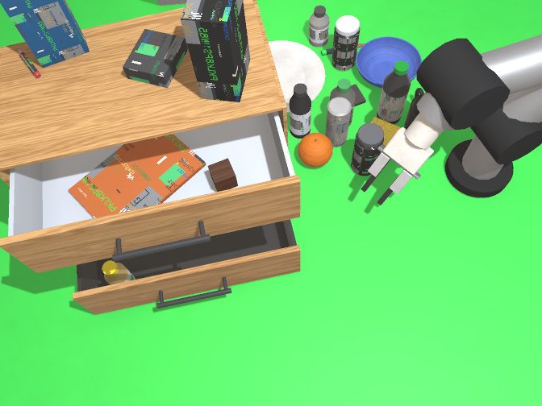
Of the two, the cube @ [223, 175] and the bottle @ [300, 112], which is closest to the camera? Tell me briefly.
Answer:
The cube is closer.
From the camera's point of view, is pixel [9, 35] or pixel [19, 174] farther away? Tell me briefly.
Answer:
I think pixel [9, 35].
is the pen @ [29, 64] more distant from the lens than pixel [341, 130]
Write 1 for yes and 0 for no.
Answer:
0
Quick one: depth of pixel [211, 271]? Tell me briefly.
Answer:
I'd estimate 99.4 centimetres.
Which has the larger depth value, pixel [131, 297] or the box @ [156, 58]? Tell me briefly.
Answer:
Pixel [131, 297] lies farther out.
Compare pixel [244, 147] with pixel [228, 106]: which one is closer to the camera? Tell me briefly.
Answer:
pixel [228, 106]
